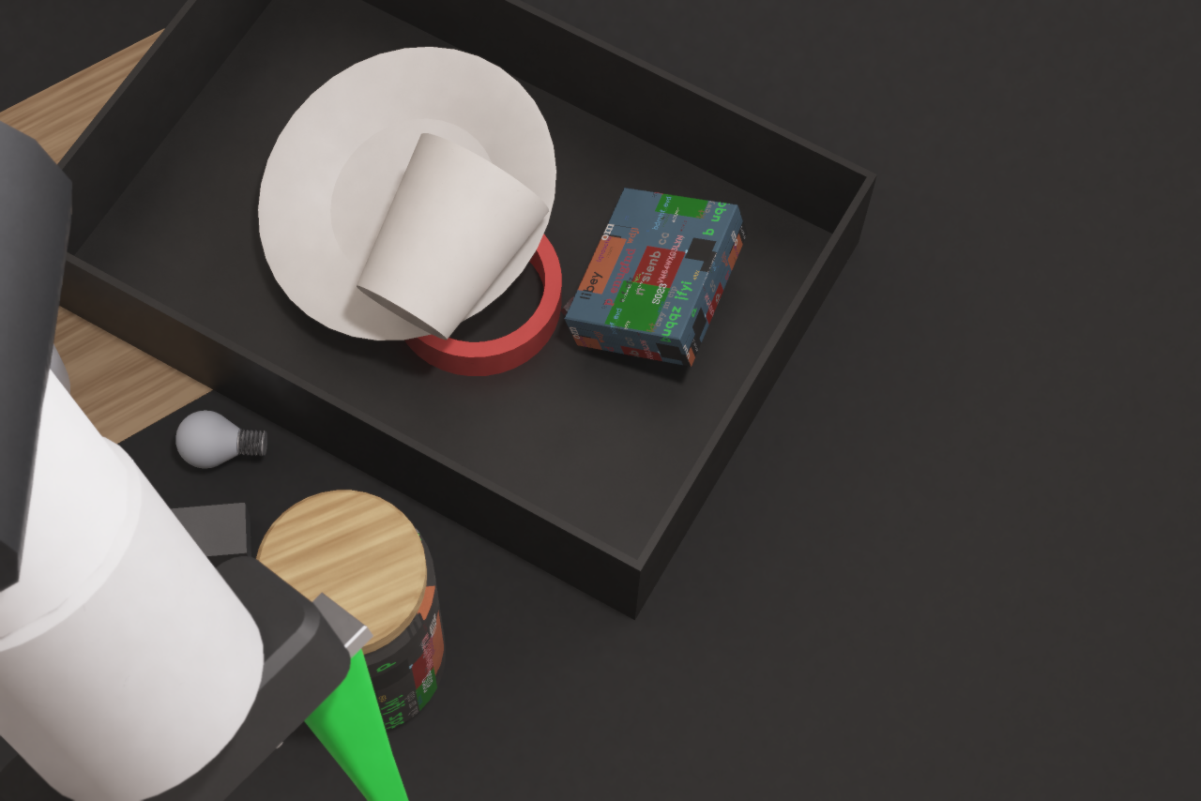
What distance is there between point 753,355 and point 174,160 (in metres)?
0.350

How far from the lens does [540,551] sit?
107.4 cm

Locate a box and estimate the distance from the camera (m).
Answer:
(657,276), 1.113 m

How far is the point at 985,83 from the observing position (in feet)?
4.039

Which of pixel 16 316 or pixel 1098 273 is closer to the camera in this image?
pixel 16 316

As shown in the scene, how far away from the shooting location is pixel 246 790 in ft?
3.433

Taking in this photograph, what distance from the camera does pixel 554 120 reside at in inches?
47.65

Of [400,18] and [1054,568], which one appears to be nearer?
[1054,568]

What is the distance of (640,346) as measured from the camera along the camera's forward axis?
1.110 meters

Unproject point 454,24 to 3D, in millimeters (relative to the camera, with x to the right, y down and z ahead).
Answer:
(-85, -218, 1209)

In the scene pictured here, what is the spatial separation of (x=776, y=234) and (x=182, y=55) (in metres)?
0.349

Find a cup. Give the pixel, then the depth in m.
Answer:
(447, 235), 1.048 m

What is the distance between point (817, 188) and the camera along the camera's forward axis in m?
1.151

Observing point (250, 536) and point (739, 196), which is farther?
point (739, 196)

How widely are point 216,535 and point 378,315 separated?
5.71 inches

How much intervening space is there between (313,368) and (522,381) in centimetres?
11.4

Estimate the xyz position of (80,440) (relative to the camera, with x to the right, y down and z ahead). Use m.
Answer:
(-0.128, 0.010, 0.512)

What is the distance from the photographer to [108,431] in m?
1.126

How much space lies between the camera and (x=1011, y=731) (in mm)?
1068
